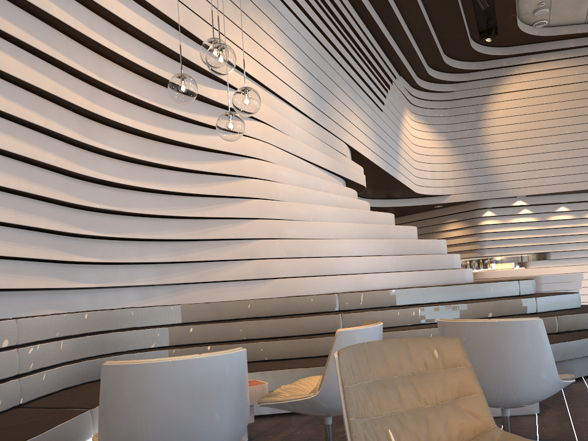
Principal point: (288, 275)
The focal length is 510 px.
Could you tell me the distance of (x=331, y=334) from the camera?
447 cm

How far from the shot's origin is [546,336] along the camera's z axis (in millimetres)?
2524

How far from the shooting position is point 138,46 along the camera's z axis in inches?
132

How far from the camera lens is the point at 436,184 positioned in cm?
1149

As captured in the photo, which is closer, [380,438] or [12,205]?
[380,438]

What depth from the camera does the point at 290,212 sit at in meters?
4.78

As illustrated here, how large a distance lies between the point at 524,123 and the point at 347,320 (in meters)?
9.02

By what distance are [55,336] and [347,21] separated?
6301mm

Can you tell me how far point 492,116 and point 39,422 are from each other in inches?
450

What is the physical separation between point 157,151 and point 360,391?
2758 millimetres

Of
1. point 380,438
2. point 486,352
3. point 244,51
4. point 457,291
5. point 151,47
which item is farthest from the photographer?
point 457,291

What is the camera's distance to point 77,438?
2728mm

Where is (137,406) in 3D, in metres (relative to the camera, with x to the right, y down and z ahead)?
(-0.54, 0.47, 1.80)

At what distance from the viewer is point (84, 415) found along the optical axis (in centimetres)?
281

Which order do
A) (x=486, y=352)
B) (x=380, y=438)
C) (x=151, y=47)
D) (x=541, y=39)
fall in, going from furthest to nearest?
(x=541, y=39) → (x=151, y=47) → (x=486, y=352) → (x=380, y=438)

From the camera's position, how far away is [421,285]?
5.34 m

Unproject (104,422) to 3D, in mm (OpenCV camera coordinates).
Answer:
(-684, 549, 1882)

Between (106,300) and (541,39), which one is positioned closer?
(106,300)

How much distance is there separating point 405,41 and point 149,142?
7.29 meters

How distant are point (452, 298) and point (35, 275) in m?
3.81

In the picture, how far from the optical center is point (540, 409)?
363 centimetres

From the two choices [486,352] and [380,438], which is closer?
[380,438]

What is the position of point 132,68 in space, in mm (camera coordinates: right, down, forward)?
(-1051, -1394, 3416)
